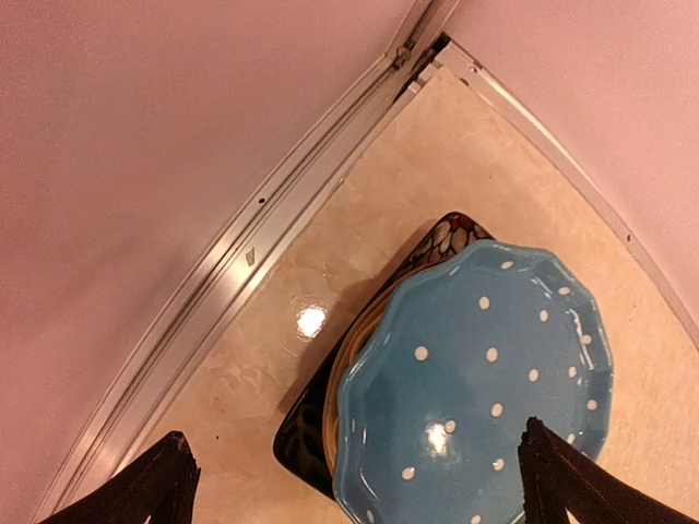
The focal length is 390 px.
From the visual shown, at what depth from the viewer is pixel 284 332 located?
0.233 metres

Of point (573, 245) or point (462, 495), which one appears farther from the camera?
point (573, 245)

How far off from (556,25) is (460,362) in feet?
0.844

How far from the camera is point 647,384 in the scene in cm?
30.2

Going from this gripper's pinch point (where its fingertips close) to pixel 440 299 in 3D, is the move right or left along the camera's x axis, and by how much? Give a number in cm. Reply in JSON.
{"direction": "right", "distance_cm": 4.4}

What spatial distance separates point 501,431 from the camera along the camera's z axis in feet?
0.647

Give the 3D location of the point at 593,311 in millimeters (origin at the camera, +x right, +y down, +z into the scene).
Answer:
(157, 32, 215)

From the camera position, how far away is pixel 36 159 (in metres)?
0.071

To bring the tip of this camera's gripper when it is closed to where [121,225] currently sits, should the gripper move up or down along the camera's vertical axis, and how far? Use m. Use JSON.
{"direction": "up", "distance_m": 0.066}

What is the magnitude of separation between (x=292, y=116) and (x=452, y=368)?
17.9 cm

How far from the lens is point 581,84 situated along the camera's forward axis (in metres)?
0.258

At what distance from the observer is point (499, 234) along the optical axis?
0.911ft

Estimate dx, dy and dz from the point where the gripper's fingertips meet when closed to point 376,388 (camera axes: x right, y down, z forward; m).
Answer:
(0.011, 0.008, 0.081)

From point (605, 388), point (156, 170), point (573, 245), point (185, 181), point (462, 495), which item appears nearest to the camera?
point (156, 170)

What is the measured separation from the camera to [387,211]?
0.259 metres

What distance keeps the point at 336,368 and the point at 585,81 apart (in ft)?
0.956

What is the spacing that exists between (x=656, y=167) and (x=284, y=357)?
0.345 meters

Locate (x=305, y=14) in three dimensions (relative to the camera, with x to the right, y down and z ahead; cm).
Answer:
(-2.0, -10.9, 14.5)

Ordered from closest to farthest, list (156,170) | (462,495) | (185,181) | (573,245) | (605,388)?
(156,170) < (185,181) < (462,495) < (605,388) < (573,245)

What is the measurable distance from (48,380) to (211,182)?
133 mm

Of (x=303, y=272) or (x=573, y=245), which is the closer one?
(x=303, y=272)

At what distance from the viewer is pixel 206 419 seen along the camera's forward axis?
0.215 meters

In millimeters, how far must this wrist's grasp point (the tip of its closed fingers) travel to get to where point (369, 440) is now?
85

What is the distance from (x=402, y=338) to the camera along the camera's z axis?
183mm

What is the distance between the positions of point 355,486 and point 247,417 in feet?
0.292

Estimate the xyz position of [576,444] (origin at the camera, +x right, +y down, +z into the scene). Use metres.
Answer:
(0.155, 0.125, 0.213)
